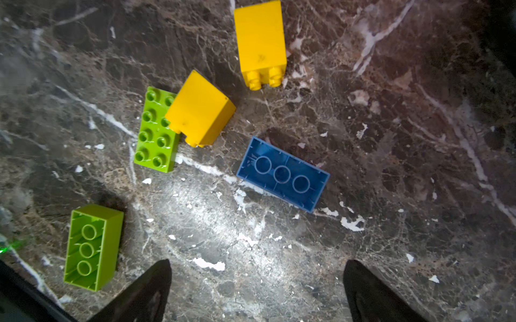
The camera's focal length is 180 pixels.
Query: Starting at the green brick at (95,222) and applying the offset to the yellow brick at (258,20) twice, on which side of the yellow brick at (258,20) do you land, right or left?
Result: right
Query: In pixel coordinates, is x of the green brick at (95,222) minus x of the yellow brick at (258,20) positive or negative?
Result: negative
